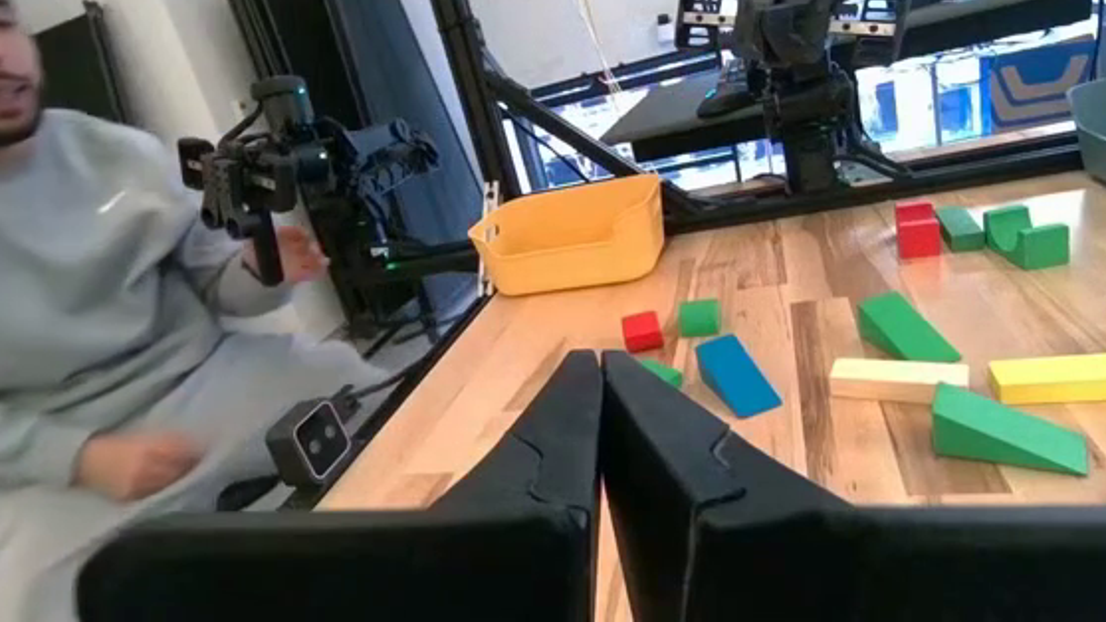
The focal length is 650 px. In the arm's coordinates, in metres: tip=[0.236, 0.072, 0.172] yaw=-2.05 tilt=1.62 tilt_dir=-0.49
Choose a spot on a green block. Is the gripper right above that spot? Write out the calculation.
Green block: at (982, 430)
Going straight down, the gripper lands: below the picture
Offset right in the picture ≈ 0.166 m
Offset up in the picture ≈ 0.177 m
Picture right, in the arm's axes = (cos(yaw), sin(yaw)) = (cos(-2.05), sin(-2.05)) = (-0.461, -0.887)
Picture up, in the arm's axes = (-sin(yaw), cos(yaw)) = (0.887, -0.461)
Move = offset right · picture right + offset up · picture up = 0.166 · (-0.461, -0.887) + 0.177 · (0.887, -0.461) = (0.080, -0.229) m
Goal = tip + move = (0.236, 0.072) + (0.080, -0.229) = (0.316, -0.157) m
Distance to move = √(0.080² + (-0.229)²) = 0.243 m
Lined up (within 0.02 m)? 0.243 ≥ 0.02, so no
